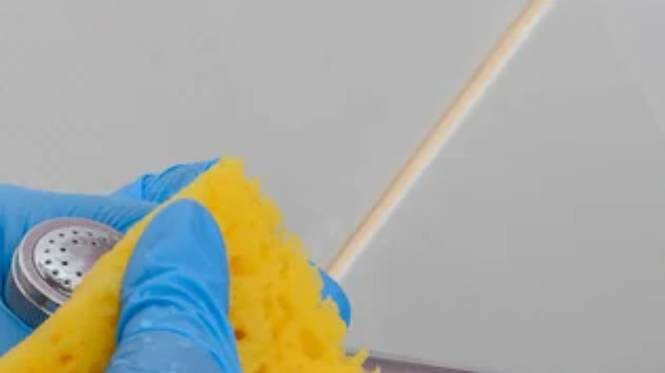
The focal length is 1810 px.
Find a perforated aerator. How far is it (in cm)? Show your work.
Pixel: (53, 264)
Edges: (11, 310), (96, 222)
Size in pixels = √((96 − 11)² + (310 − 222)²) = 122 px
Real size ≈ 2.9 cm
Depth = focal length × real size / size in pixels = 1810 × 2.9 / 122 = 43.0 cm
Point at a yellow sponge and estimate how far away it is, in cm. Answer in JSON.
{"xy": [83, 348], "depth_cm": 40.2}
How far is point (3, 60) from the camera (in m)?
0.537
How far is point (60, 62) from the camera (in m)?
0.549
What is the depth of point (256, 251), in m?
0.428
